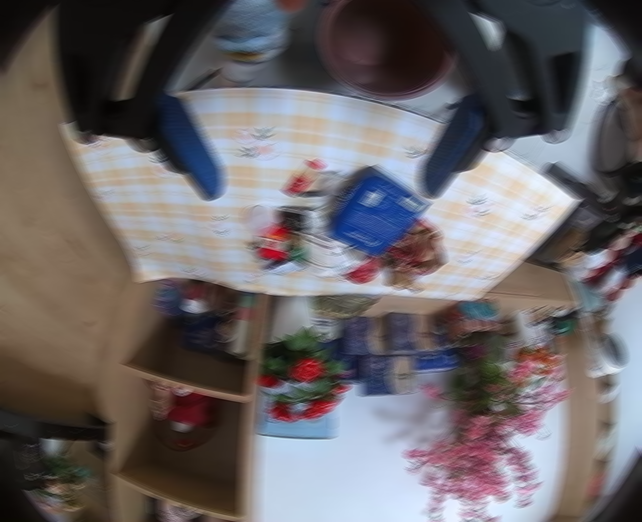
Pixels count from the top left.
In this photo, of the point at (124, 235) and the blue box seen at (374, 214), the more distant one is the point at (124, 235).
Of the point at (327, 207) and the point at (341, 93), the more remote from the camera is the point at (327, 207).
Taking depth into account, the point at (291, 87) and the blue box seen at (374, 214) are 25.2 cm apart.
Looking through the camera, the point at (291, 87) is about 28.3 cm away.
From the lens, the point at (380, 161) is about 37.9 cm away.
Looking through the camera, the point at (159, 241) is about 58.2 cm away.
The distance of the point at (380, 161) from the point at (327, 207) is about 13.5 cm.
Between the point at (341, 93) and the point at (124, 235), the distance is 68.4 cm.
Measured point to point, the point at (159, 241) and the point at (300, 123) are 51.1 cm apart.
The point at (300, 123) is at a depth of 32.8 cm.
